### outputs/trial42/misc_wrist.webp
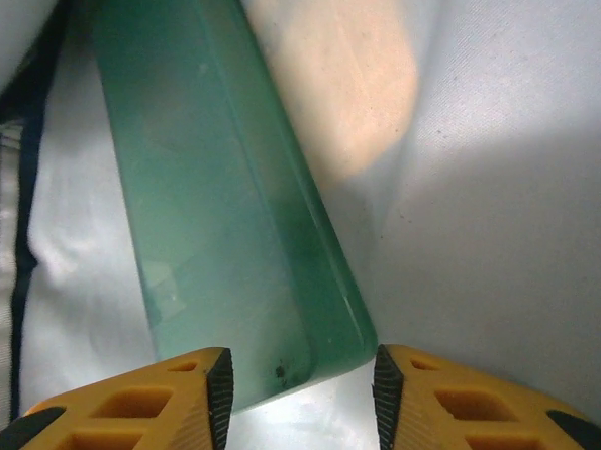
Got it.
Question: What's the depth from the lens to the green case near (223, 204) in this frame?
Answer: Around 11.6 centimetres

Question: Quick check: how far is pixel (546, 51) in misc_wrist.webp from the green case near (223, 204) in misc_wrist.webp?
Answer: Around 8.5 centimetres

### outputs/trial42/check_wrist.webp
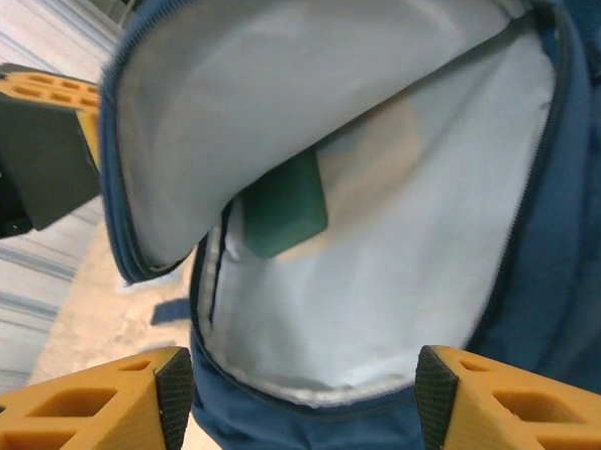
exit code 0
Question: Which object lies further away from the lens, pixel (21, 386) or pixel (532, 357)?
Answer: Pixel (21, 386)

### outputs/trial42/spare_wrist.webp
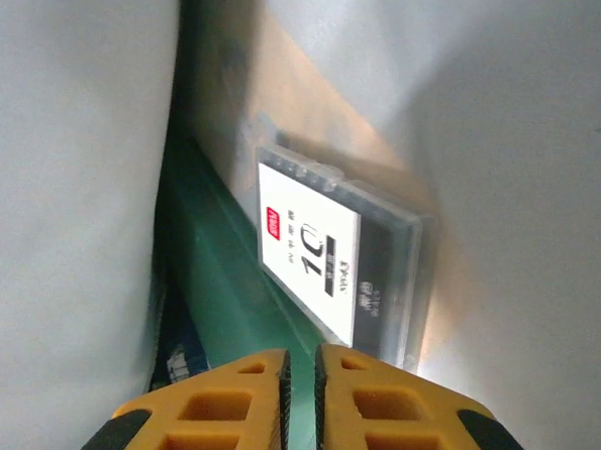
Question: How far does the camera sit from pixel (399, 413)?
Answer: Around 7.2 centimetres

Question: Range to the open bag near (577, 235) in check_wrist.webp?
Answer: Around 18.1 centimetres

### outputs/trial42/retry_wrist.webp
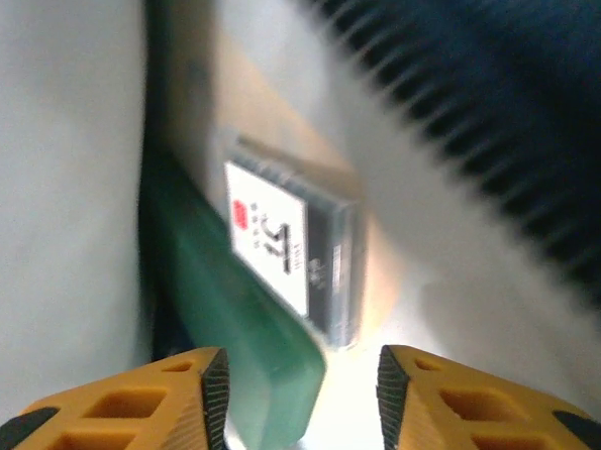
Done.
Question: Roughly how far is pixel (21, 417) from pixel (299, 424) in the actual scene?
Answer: Around 14.1 centimetres

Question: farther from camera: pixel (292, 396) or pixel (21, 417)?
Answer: Pixel (292, 396)

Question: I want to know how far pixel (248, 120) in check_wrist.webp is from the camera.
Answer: Around 18.5 centimetres

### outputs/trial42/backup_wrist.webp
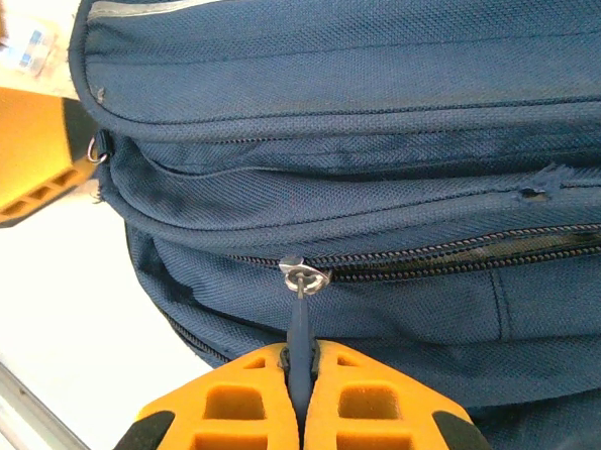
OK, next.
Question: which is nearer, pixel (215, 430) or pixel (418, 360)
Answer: Pixel (215, 430)

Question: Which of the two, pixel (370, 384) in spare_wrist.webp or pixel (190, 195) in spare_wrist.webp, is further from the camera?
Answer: Pixel (190, 195) in spare_wrist.webp

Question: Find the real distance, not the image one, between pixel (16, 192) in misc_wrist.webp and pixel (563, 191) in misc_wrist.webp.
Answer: Around 20.7 centimetres

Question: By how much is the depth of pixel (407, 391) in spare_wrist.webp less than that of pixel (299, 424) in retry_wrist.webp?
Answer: 11.1 centimetres

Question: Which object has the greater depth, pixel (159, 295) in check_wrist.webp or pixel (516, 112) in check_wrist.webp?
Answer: Pixel (159, 295) in check_wrist.webp

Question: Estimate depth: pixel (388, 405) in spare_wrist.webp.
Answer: Around 7.2 centimetres

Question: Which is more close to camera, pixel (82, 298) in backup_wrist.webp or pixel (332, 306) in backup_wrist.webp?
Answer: Pixel (332, 306) in backup_wrist.webp

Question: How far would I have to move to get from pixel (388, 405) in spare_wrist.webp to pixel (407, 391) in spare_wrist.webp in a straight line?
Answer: Around 0.5 centimetres

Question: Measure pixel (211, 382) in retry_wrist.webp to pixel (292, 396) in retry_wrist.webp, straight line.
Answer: Around 9.9 centimetres

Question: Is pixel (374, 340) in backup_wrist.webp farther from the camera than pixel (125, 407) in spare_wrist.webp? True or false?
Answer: True

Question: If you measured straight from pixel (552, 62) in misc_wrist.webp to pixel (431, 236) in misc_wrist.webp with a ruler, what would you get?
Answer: Around 4.0 centimetres

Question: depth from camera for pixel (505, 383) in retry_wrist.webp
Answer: Around 7.2 centimetres

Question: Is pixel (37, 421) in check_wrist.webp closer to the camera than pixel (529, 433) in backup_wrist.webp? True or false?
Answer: True

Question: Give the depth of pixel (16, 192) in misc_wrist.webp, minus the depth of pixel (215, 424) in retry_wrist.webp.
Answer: 9.6 centimetres

